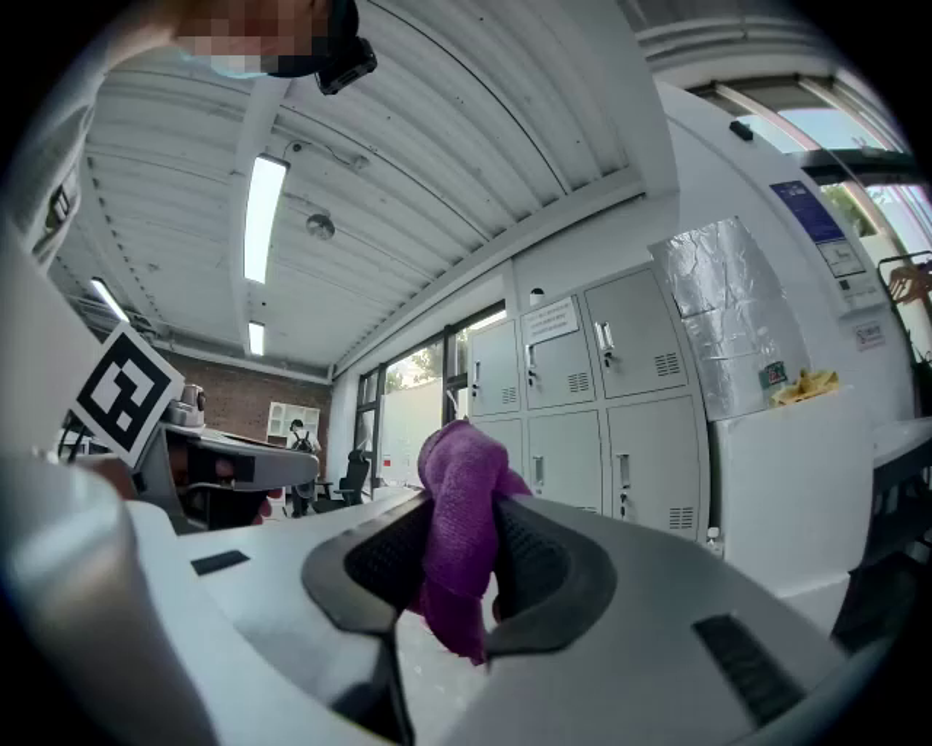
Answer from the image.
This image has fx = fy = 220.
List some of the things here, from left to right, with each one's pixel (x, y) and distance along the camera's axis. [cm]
1. white cabinet: [281, 414]; 347.2 cm
2. black office chair: [350, 485]; 245.0 cm
3. grey metal locker: [494, 388]; 97.4 cm
4. grey metal locker: [508, 433]; 87.0 cm
5. grey metal locker: [558, 370]; 78.0 cm
6. grey metal locker: [564, 449]; 70.2 cm
7. white cabinet: [593, 395]; 67.3 cm
8. grey metal locker: [640, 351]; 58.9 cm

